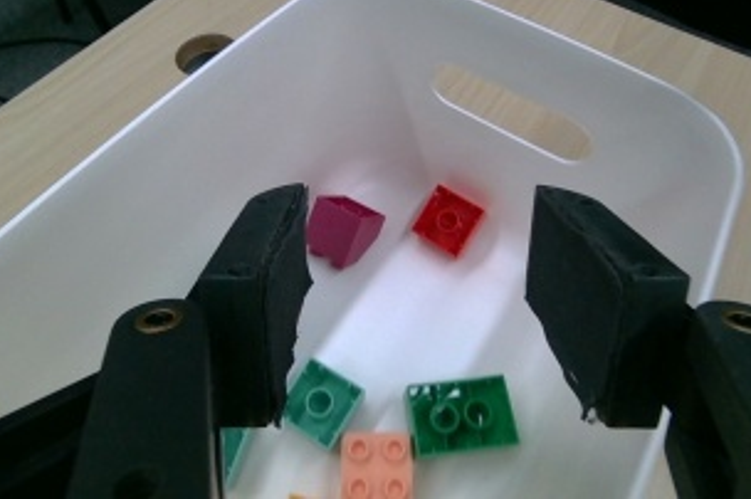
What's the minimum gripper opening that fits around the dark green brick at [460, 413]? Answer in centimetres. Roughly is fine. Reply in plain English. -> 3 cm
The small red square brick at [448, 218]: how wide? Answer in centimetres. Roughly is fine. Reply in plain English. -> 3 cm, roughly.
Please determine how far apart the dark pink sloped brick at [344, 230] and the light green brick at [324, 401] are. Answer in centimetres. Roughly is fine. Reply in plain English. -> Close to 9 cm.
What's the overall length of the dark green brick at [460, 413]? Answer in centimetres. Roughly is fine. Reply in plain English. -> 5 cm, roughly.
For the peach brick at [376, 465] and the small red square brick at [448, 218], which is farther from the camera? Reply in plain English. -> The small red square brick is more distant.
